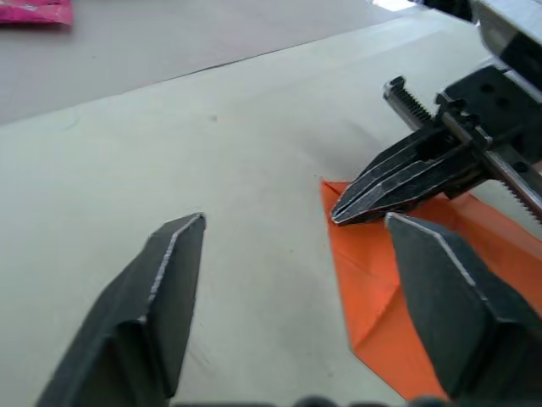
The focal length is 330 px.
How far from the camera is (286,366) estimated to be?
0.449ft

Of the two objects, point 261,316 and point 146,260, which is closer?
point 146,260

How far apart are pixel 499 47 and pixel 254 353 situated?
6.47 inches

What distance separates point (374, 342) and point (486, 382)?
0.088 meters

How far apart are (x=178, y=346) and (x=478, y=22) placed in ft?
0.549

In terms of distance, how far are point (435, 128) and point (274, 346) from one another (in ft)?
0.428

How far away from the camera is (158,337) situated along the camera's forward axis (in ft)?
0.197

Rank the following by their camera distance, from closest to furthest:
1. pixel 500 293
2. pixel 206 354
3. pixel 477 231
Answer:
pixel 500 293
pixel 206 354
pixel 477 231

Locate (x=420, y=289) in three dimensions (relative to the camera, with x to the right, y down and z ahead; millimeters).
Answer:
(36, 21, 81)

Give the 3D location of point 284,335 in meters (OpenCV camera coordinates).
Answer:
(0.006, 0.058, 0.146)

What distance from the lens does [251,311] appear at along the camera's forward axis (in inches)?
5.94

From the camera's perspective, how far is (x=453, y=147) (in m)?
0.163

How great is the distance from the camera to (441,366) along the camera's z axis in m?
0.071

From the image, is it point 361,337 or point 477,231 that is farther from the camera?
point 477,231

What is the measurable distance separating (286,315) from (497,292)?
0.104 meters

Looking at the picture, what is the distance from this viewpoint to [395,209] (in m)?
0.166

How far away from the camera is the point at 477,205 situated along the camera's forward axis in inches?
8.38

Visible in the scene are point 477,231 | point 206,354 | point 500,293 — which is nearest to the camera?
point 500,293

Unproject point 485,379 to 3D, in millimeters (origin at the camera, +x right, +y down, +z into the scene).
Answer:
(40, 33, 62)

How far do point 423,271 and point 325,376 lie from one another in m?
0.081

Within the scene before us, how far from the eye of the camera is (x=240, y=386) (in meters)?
0.128

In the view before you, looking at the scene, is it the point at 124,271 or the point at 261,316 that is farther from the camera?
the point at 261,316

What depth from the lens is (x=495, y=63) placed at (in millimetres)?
156
